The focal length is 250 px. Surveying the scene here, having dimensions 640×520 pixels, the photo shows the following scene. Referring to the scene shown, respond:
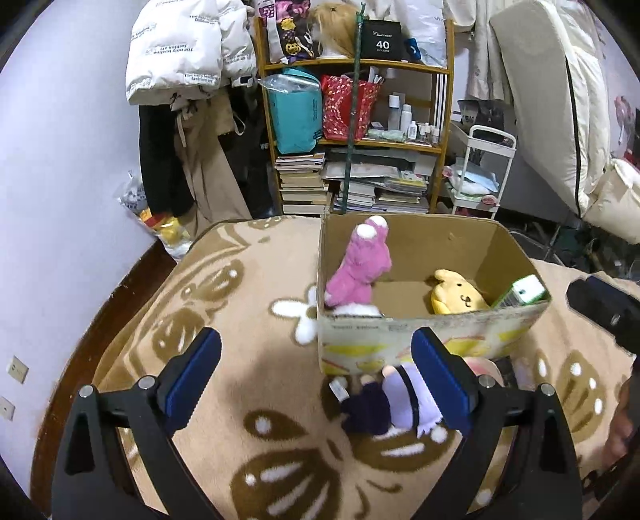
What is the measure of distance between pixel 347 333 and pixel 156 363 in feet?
0.883

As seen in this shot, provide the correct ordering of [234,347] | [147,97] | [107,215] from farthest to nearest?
1. [107,215]
2. [147,97]
3. [234,347]

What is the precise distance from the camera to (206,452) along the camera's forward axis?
0.587ft

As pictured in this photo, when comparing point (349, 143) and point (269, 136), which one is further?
point (269, 136)

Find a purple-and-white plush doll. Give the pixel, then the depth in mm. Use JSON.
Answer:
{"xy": [396, 404], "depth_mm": 184}

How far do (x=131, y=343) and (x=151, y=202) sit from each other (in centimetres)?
70.1

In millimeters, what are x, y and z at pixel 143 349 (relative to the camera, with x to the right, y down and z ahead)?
(-243, 124, 267)

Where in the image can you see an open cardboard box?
(439, 329)

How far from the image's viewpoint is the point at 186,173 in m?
0.820

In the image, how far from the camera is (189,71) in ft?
1.415

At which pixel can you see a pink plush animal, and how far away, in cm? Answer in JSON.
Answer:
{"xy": [360, 264], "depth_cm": 24.9}

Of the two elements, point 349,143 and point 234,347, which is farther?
point 349,143

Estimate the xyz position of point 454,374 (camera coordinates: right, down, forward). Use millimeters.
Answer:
(49, 40, 72)

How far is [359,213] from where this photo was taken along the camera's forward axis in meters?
0.274

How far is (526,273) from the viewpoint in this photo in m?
0.208

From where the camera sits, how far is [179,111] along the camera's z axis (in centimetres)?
65.3

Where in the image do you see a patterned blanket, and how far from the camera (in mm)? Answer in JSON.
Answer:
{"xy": [248, 320], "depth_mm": 305}

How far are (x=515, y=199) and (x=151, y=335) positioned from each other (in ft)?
5.394

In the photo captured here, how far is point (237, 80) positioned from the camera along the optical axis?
639 millimetres

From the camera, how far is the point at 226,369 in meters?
0.254

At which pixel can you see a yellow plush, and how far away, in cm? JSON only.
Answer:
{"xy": [456, 296], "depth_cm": 25.9}

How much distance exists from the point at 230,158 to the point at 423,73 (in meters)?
0.936
